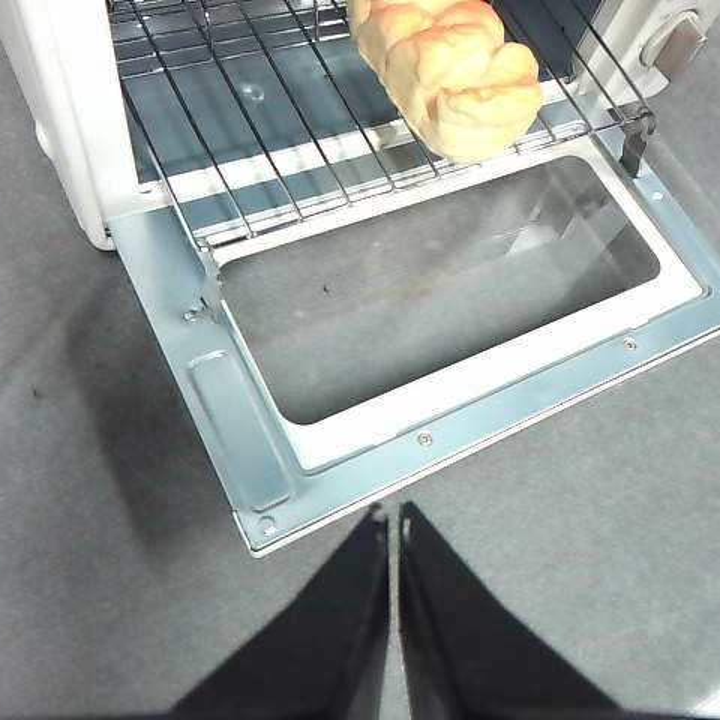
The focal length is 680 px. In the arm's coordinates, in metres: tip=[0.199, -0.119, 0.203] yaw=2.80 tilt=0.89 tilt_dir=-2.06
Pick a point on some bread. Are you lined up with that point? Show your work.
Bread: at (453, 68)
Going straight down, the gripper lands at: (318, 637)
Offset right in the picture ≈ 0.036 m
Offset up in the picture ≈ 0.210 m
Picture right, in the arm's axes = (cos(yaw), sin(yaw)) = (cos(2.80), sin(2.80)) = (-0.942, 0.335)
Picture up, in the arm's axes = (-sin(yaw), cos(yaw)) = (-0.335, -0.942)
Move = offset right × picture right + offset up × picture up = 0.036 × (-0.942, 0.335) + 0.210 × (-0.335, -0.942) = (-0.104, -0.186) m
New position = tip + move = (0.199, -0.119) + (-0.104, -0.186) = (0.095, -0.305) m
Length of the move = √((-0.104)² + (-0.186)²) = 0.213 m
Lined up (within 0.02 m)? 0.213 ≥ 0.02, so no
